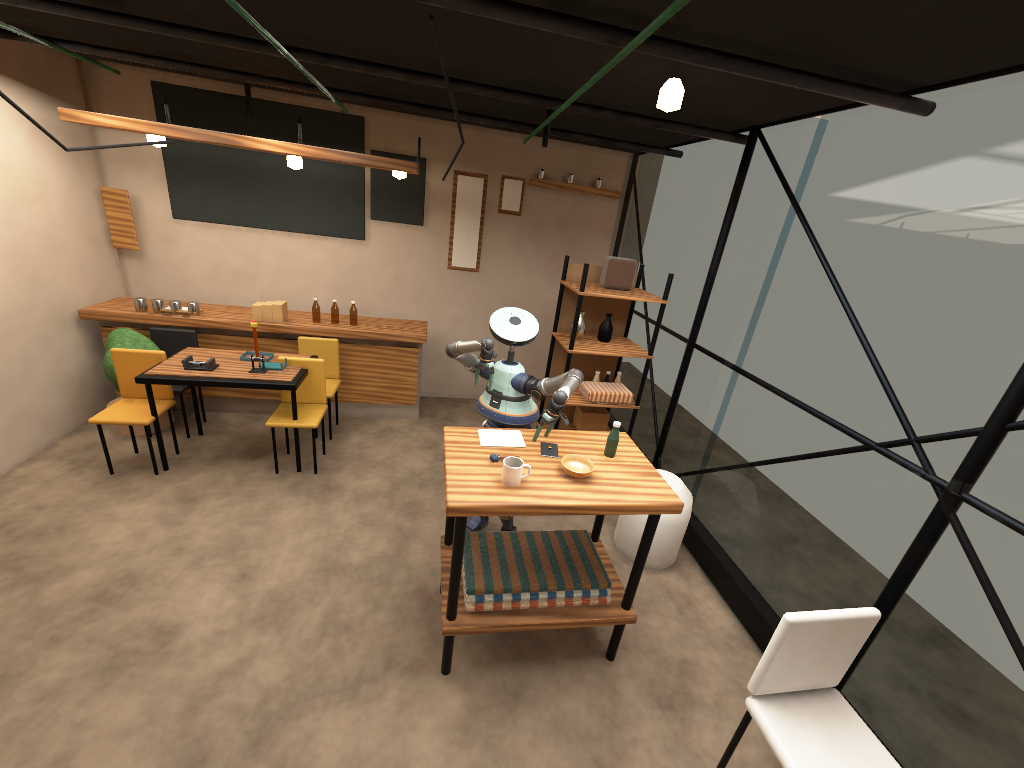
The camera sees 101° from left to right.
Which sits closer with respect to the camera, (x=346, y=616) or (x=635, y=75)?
(x=635, y=75)

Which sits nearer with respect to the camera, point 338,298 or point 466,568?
point 466,568

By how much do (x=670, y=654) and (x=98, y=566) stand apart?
3.187 meters

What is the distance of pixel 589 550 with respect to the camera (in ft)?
7.418

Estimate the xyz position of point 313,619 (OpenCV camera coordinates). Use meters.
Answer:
(-1.042, 1.236, 2.226)

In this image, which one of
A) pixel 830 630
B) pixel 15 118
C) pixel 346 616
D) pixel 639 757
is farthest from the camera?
pixel 15 118

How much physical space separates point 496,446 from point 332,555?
1429 millimetres

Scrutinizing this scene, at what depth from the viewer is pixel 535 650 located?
2.223 metres

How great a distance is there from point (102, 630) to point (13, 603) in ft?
1.700

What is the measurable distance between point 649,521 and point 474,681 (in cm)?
114.9

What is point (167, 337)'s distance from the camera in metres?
3.512

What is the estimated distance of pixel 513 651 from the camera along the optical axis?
2.203 m

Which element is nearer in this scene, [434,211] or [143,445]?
[143,445]

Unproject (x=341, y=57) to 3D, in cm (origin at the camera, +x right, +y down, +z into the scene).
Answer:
(-90.8, -173.8, 225.7)

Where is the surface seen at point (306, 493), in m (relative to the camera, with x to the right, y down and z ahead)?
(-1.512, 0.806, 3.120)

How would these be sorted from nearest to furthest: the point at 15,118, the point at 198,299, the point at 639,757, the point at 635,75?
the point at 639,757 → the point at 635,75 → the point at 15,118 → the point at 198,299

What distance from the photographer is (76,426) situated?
11.486 feet

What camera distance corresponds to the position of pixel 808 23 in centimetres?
137.5

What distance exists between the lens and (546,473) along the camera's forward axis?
1864 millimetres

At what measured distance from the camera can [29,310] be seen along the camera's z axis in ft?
9.957

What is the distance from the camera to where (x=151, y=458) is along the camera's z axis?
304.2cm

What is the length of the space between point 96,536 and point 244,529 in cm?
78.7

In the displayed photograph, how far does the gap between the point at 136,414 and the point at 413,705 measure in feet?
8.938
